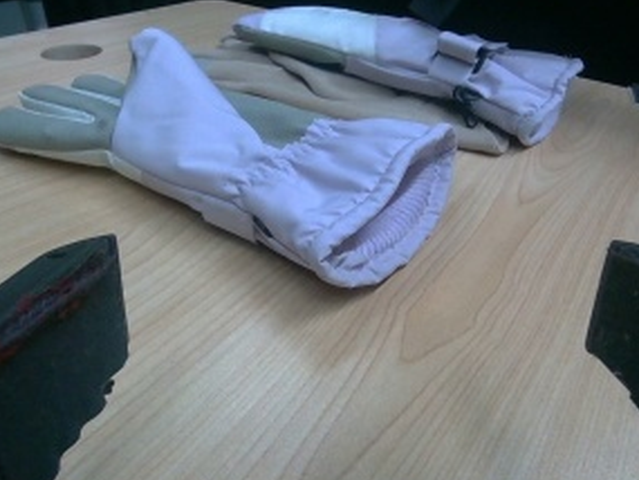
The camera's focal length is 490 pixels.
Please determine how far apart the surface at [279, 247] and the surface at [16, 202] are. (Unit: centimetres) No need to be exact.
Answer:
Approximately 14 centimetres
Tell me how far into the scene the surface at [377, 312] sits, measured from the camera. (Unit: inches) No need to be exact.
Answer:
Approximately 7 inches
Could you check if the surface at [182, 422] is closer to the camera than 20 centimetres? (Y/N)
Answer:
Y
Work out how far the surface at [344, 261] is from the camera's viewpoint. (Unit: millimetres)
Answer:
Approximately 178 millimetres
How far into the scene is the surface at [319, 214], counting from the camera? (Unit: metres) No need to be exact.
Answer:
Approximately 0.18 metres
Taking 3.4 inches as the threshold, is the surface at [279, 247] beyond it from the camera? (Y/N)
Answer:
Y
